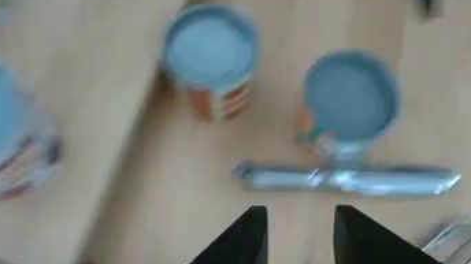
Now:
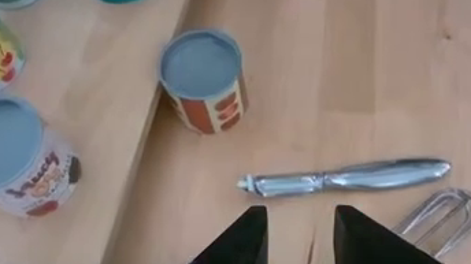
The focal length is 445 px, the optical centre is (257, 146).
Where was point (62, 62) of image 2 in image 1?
[51, 18]
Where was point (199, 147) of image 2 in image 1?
[196, 136]
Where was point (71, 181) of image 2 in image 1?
[50, 163]
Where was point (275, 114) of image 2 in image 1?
[284, 109]
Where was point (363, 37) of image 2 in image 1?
[389, 36]
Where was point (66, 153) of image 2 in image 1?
[48, 133]
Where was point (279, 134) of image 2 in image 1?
[286, 133]
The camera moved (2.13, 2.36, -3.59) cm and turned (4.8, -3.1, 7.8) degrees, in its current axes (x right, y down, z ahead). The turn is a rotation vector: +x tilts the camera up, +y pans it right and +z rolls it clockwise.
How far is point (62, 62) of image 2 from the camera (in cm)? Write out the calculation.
Match in image 1: (51, 18)
Lens distortion: small
Corrected for the turn = (51, 18) rotated by (-4.8, 3.1, -7.8) degrees = (71, 86)
Shift in y = 86 - 62 = 24 px
Pixels from centre = 86 - 146 = -60 px
Depth = (focal length * move down - pixels from centre * move ahead) / shift = (445 * 2.36 - (-60) * (-3.59)) / 24 = (1050.2 - 215.4) / 24 = 834.8 / 24 = 34.8 cm
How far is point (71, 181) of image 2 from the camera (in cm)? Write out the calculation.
Match in image 1: (50, 163)
Lens distortion: small
Corrected for the turn = (50, 163) rotated by (-4.8, 3.1, -7.8) degrees = (83, 226)
Shift in y = 226 - 181 = 45 px
Pixels from centre = 226 - 146 = 80 px
Depth = (focal length * move down - pixels from centre * move ahead) / shift = (445 * 2.36 - 80 * (-3.59)) / 45 = (1050.2 - (-287.2)) / 45 = 1337.4 / 45 = 29.7 cm
